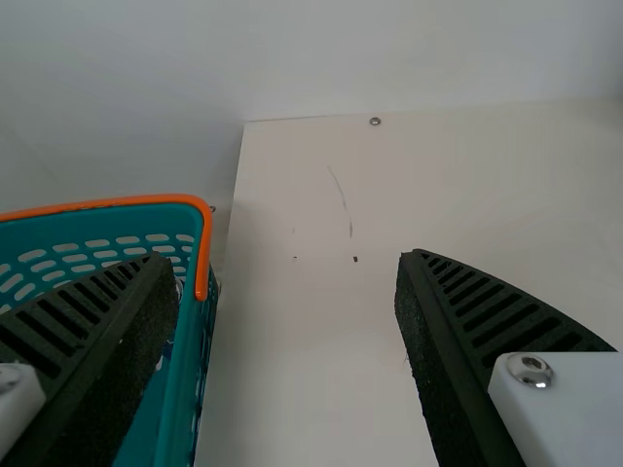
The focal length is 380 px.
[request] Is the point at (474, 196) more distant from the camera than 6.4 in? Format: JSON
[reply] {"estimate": true}
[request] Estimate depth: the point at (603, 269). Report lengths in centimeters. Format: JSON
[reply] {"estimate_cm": 33.4}
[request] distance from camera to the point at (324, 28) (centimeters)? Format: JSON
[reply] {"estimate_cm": 41.1}
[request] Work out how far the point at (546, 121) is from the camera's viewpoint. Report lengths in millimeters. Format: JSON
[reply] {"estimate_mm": 458}
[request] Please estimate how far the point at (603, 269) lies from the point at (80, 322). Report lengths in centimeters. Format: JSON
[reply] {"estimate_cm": 40.0}
